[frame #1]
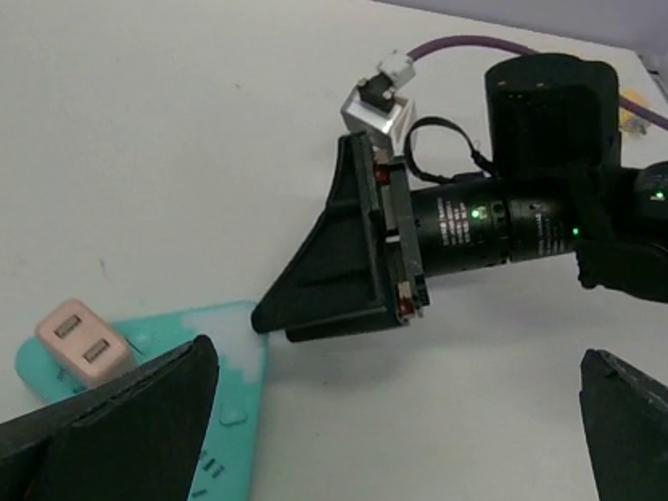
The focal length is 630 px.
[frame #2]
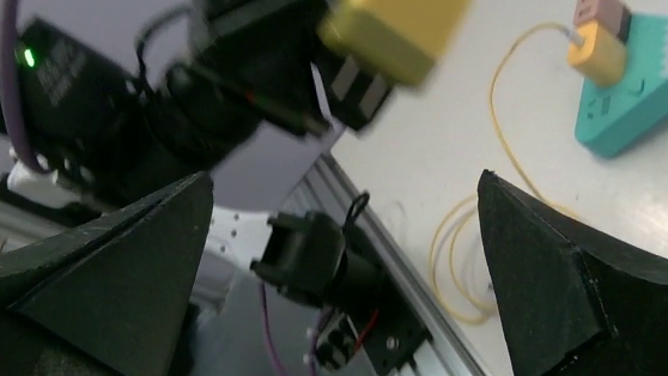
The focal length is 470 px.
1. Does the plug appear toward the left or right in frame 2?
right
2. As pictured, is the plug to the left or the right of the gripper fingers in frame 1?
left
